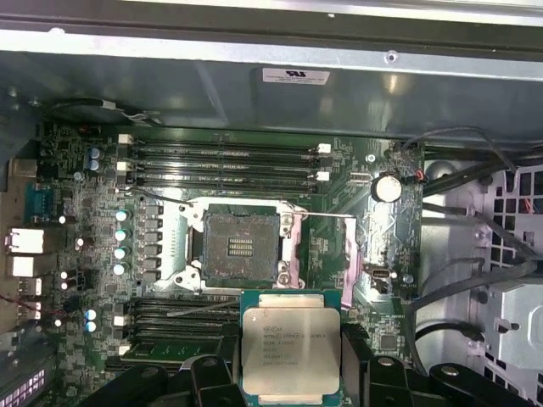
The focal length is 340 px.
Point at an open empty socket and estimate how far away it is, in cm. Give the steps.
Location: (241, 246)
Edges: (187, 243), (297, 246)
Apparent size = sqrt((297 - 187)^2 + (246 - 243)^2) = 110 px
Physical size: about 8.5 cm
Distance = focal length * physical size / apparent size = 340 * 8.5 / 110 = 26.3 cm
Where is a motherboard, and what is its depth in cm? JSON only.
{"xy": [170, 195], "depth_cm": 26.5}
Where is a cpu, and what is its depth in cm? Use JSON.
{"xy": [290, 351], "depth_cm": 14.2}
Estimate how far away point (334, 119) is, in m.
0.23
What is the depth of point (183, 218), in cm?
26.5
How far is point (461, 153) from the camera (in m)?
0.28
